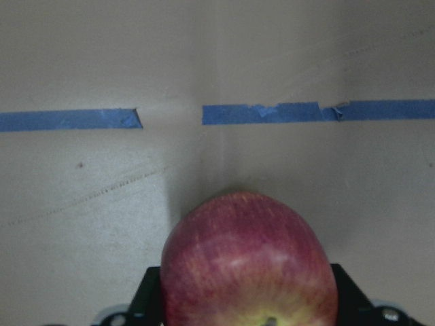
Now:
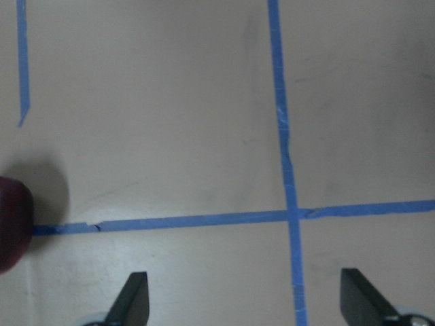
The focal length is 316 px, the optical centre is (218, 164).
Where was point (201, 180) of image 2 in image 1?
out of view
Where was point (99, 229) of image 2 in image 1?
[337, 117]
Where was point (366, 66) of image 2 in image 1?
out of view
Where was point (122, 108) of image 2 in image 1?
out of view
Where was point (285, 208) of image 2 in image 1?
out of view
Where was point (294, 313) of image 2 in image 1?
out of view
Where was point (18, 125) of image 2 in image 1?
out of view
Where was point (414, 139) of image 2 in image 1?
out of view
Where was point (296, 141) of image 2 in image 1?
out of view
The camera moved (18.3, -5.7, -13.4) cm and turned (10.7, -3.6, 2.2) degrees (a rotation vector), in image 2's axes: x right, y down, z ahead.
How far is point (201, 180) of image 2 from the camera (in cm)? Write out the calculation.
In image 1: out of view, so can't triangulate
Depth by eye ≈ 29.0 cm
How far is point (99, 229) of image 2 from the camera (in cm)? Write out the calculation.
In image 1: (337, 117)
Lens distortion: small
Without the rotation = (337, 117) rotated by (-10.7, 3.6, -2.2) degrees = (358, 171)
Disparity in x = 358 - 99 = 259 px
Pixels from centre = 358 - 218 = 140 px
Depth = (focal length × move right - pixels from centre × move ahead) / disparity = (316 × 18.3 - 140 × (-13.4)) / 259 = (5782.8 - (-1876)) / 259 = 7658.8 / 259 = 29.6 cm
